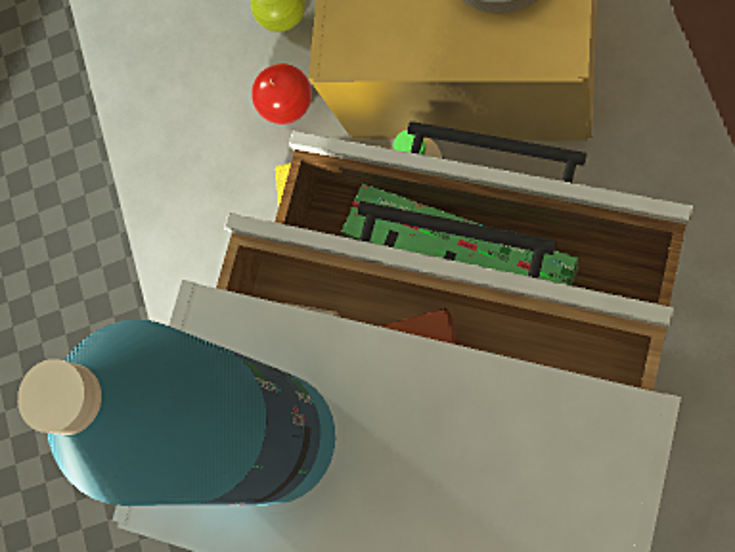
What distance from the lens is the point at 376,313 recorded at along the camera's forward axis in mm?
833

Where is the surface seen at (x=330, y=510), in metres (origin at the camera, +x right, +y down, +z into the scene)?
(-0.025, 0.154, 0.731)

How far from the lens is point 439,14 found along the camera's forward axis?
1.05m

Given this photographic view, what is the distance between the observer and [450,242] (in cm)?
87.9

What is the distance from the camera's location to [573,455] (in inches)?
27.76

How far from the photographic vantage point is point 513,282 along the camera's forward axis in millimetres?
746

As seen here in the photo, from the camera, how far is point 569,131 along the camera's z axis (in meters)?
1.15

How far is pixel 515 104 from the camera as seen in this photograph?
1.08m

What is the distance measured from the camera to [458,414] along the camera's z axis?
725 millimetres

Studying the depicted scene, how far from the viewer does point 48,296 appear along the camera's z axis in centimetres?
206.0
